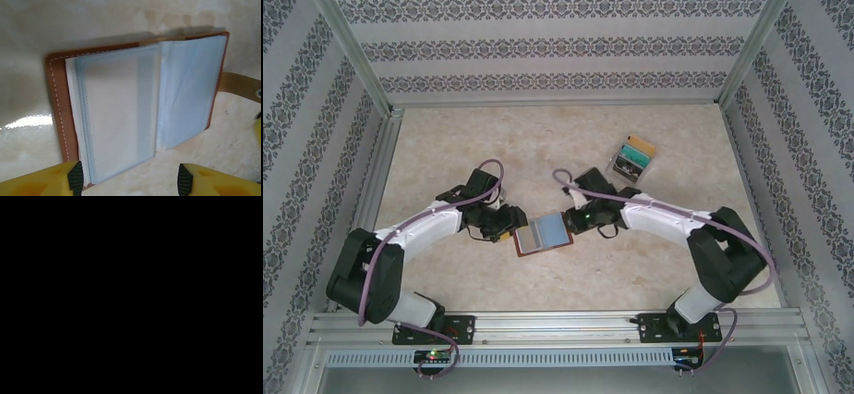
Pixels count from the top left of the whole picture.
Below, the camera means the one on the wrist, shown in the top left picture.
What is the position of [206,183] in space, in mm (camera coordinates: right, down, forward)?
(27, 30, 70)

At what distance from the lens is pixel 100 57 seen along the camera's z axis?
0.378 feet

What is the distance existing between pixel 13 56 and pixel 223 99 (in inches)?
8.30

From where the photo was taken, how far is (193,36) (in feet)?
0.518

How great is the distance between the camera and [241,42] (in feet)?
0.675

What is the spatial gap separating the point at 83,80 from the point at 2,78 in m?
0.040

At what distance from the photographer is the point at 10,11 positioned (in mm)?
89

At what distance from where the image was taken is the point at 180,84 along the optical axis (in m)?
0.159

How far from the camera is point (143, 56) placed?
0.421ft

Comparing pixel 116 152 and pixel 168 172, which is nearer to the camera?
pixel 116 152

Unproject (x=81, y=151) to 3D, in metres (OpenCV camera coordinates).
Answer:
(-0.032, 0.035, 0.131)

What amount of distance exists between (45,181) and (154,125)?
10.0 cm

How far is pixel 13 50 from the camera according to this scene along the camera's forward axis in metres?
0.095

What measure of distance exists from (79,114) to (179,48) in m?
0.083

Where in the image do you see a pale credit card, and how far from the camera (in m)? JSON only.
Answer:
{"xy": [118, 109], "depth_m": 0.133}

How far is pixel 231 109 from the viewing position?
25.0 cm

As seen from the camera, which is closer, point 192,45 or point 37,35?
point 37,35

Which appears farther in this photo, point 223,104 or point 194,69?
point 223,104
